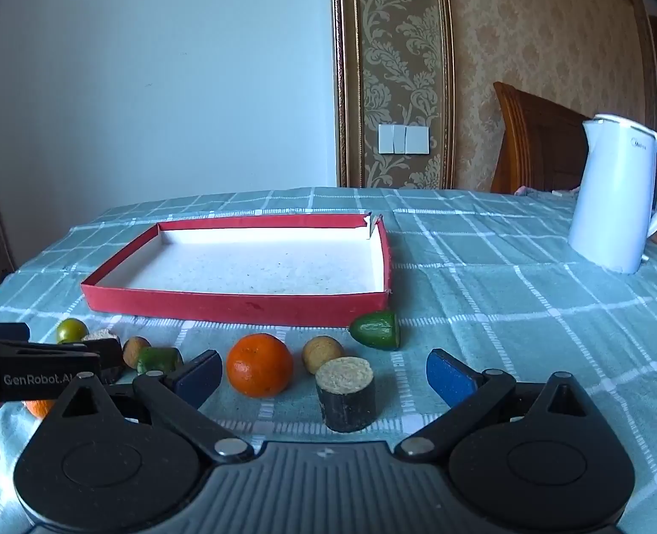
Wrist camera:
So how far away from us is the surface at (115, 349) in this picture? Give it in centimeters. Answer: 15.8 cm.
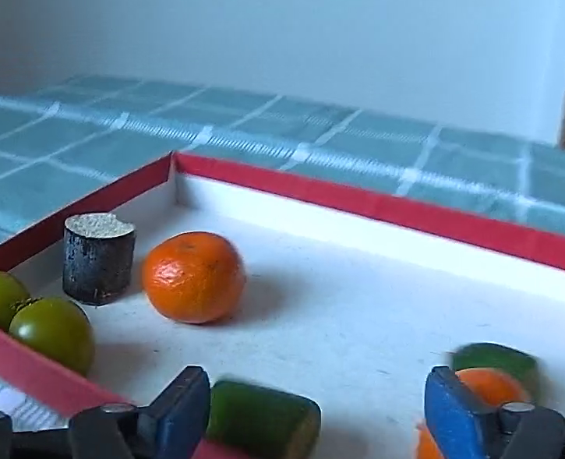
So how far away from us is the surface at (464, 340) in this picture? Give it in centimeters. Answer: 25.7 cm.
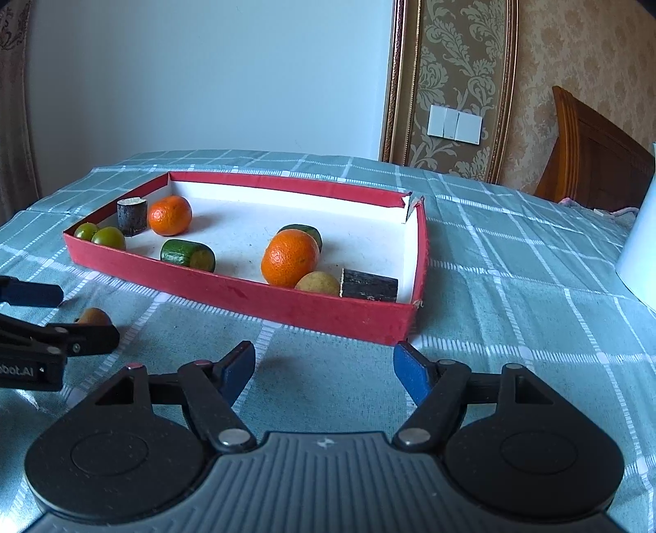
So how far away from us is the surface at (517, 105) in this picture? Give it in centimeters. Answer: 76.3 cm.
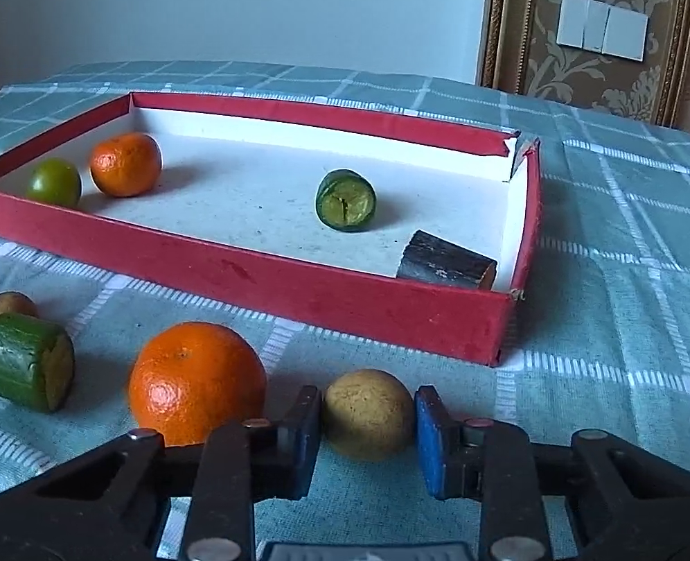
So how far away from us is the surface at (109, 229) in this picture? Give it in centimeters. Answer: 21.8 cm.
